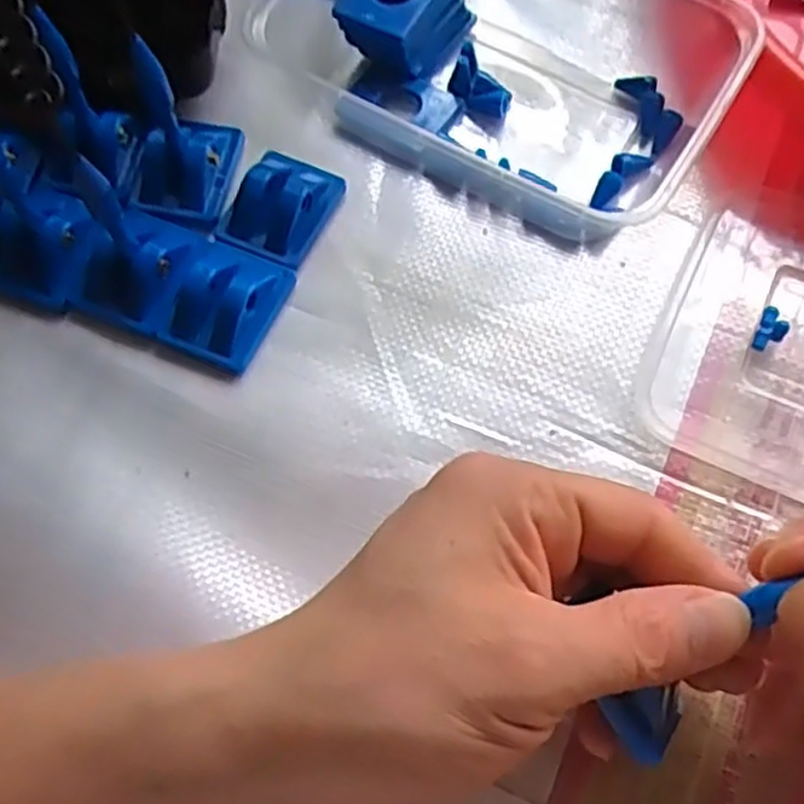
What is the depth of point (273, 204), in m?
0.30
